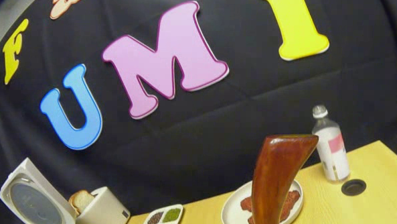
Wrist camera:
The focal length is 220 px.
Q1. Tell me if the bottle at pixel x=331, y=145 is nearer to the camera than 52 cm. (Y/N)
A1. Y

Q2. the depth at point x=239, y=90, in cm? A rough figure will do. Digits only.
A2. 63

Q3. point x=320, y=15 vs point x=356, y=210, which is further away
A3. point x=320, y=15

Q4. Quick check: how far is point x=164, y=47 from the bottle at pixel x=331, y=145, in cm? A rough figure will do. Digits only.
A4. 56

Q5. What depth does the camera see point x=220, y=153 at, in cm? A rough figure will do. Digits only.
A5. 69

